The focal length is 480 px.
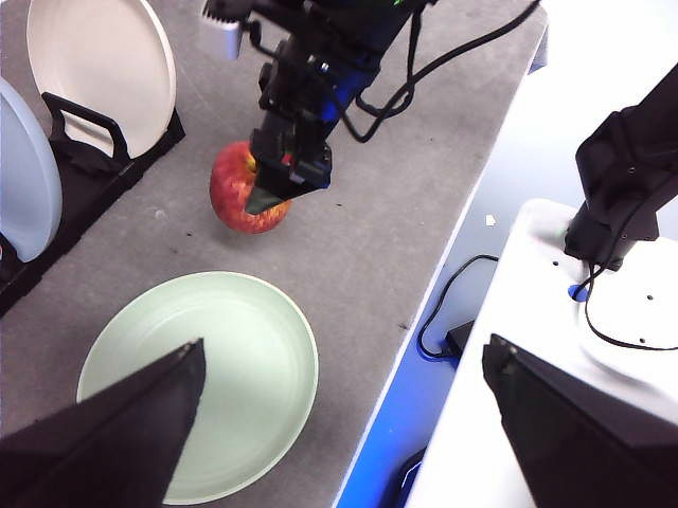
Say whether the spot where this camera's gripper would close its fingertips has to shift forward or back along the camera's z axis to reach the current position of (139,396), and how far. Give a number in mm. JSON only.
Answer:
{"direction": "back", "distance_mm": 37}

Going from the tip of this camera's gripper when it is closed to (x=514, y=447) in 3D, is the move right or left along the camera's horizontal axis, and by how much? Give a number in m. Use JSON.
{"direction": "right", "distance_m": 0.040}

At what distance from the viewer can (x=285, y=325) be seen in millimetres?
448

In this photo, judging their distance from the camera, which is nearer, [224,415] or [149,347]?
[224,415]

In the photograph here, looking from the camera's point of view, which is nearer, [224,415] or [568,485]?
[568,485]

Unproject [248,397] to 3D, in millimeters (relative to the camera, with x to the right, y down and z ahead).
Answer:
(-86, 124, 419)

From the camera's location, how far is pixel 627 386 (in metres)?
0.42

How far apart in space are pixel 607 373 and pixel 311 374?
0.861 feet

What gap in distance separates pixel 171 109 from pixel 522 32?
51.2 centimetres

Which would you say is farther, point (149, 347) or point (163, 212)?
point (163, 212)

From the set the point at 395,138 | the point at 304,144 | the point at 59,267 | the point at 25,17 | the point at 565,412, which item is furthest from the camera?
the point at 25,17

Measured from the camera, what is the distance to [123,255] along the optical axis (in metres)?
0.50

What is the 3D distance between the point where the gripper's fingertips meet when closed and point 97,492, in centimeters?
6.7

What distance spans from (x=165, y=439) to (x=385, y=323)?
0.36 m

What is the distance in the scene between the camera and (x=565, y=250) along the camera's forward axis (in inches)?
19.40

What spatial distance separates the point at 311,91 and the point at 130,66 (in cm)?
29.6

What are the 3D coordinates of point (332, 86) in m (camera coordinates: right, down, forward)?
(-0.010, -0.117, 0.333)

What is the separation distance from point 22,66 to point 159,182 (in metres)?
0.30

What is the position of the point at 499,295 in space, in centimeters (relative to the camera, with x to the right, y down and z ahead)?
(14.8, 4.0, 46.8)

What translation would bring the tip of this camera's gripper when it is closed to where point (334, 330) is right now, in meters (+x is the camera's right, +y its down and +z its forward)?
(-0.012, 0.046, 0.325)

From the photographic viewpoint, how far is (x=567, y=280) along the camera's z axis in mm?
477

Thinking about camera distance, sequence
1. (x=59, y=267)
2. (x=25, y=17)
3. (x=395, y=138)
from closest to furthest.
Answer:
(x=59, y=267) < (x=395, y=138) < (x=25, y=17)

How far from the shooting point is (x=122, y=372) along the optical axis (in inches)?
17.01

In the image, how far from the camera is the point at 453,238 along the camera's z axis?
517mm

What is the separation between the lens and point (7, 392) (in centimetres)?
42.7

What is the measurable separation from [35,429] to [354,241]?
17.08 inches

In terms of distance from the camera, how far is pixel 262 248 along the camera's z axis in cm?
50.7
